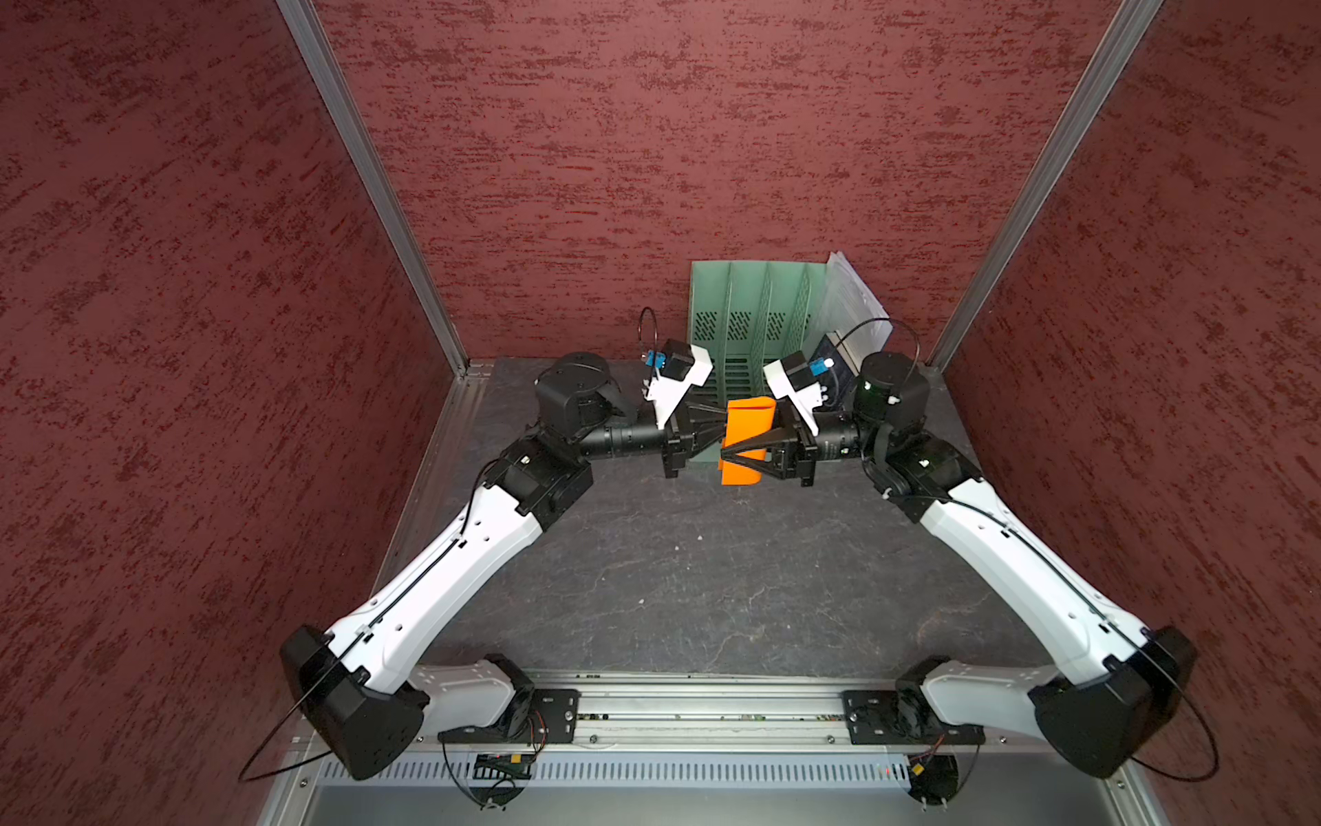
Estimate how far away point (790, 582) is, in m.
0.89
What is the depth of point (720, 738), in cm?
74.5
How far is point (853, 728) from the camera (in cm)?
74.4
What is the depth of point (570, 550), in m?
0.93
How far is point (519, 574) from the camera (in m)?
0.90
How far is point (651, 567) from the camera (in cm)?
90.6
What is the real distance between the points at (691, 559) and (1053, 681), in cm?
54.7
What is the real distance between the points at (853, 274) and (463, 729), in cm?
102.1
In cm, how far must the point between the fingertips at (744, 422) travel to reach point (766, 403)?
3.6
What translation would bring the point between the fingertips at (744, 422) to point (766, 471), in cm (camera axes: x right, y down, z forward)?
2.5, 5.8, 0.3
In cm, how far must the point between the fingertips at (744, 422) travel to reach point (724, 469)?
6.6
